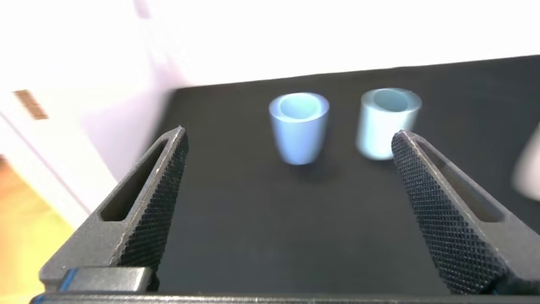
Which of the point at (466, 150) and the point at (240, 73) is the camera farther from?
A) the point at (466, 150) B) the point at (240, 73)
B
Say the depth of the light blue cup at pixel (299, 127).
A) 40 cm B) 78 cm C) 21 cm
A
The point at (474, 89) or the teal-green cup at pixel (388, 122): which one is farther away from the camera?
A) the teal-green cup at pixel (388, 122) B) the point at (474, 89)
B
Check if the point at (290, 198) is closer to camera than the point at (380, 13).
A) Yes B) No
A
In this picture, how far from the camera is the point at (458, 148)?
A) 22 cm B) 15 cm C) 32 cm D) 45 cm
D
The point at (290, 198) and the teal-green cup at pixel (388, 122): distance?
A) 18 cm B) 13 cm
A
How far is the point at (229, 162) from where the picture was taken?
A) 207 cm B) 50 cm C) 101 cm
B
